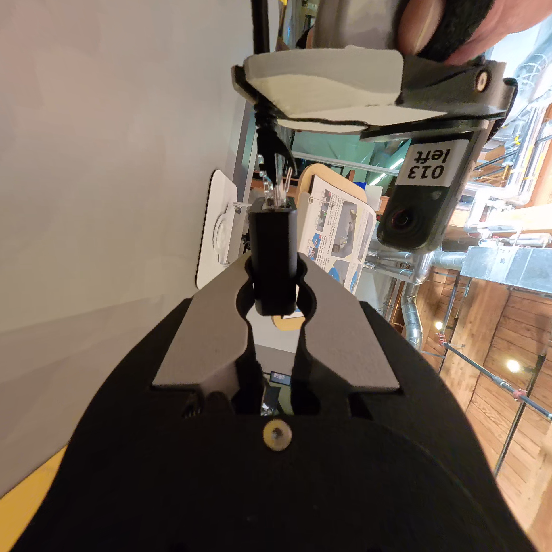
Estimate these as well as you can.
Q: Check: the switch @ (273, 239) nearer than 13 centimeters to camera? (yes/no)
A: Yes.
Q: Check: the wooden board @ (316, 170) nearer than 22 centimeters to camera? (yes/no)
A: No.
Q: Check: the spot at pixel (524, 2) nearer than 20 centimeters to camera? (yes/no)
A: Yes.
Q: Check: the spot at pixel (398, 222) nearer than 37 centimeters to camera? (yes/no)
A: Yes.
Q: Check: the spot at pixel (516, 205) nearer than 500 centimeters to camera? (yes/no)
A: Yes.
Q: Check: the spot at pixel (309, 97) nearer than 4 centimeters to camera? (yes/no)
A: No.
